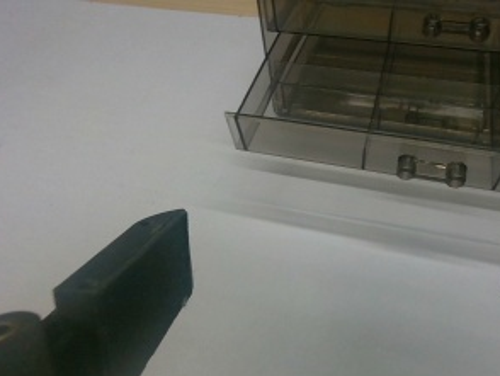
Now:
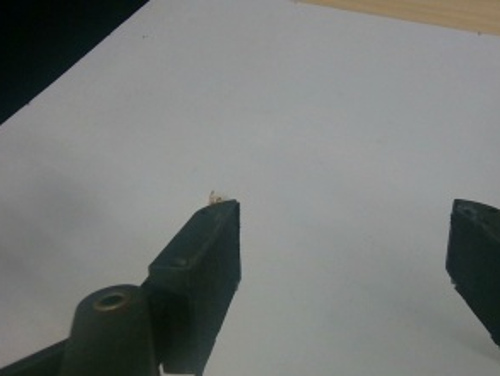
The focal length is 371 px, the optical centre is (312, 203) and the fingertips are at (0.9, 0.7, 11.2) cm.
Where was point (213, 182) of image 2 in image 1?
out of view
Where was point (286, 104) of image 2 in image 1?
[71, 72]
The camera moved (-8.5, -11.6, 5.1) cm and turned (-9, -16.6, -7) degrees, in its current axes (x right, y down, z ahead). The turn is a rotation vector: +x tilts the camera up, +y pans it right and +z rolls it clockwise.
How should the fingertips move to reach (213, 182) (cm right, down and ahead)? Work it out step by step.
Same point in image 1: out of view, so can't triangulate
Estimated depth ≈ 29.5 cm
Right of the camera = (x - centre x) · depth / focal length = (213 - 312) · 29.5 / 371 = -7.9 cm
Down from the camera = (y - centre y) · depth / focal length = (182 - 203) · 29.5 / 371 = -1.7 cm
Offset = (right, down, depth) - fingertips = (-7.9, -1.7, 29.5) - (0.9, 0.7, 11.2) = (-8.8, -2.4, 18.3) cm
Between the fingers? no
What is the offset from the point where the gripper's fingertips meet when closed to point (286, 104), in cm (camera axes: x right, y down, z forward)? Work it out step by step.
Same point in image 1: (71, 72)
Lens distortion: small
With the camera's turn undone = (71, 72) rotated by (9, 16.6, 7) degrees = (211, 3)
Disparity in y = 3 - 104 = -101 px
Pixels from centre = 3 - 203 = -200 px
Depth = (focal length · move down - pixels from centre · move ahead) / disparity = (371 · (-11.6) - (-200) · 5.1) / (-101) = (-4303.6 - (-1020)) / (-101) = -3283.6 / (-101) = 32.5 cm
Right of the camera = (x - centre x) · depth / focal length = (286 - 312) · 32.5 / 371 = -2.3 cm
Down from the camera = (y - centre y) · depth / focal length = (104 - 203) · 32.5 / 371 = -8.7 cm
Offset = (right, down, depth) - fingertips = (-2.3, -8.7, 32.5) - (0.9, 0.7, 11.2) = (-3.2, -9.4, 21.3) cm
Between the fingers? no
